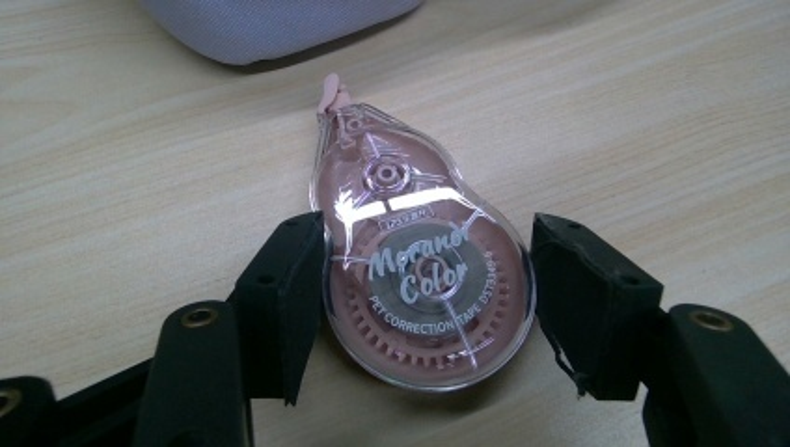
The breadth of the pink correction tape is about 4.2 centimeters.
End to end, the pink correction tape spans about 6.3 centimeters.
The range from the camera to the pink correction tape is 8.5 centimeters.
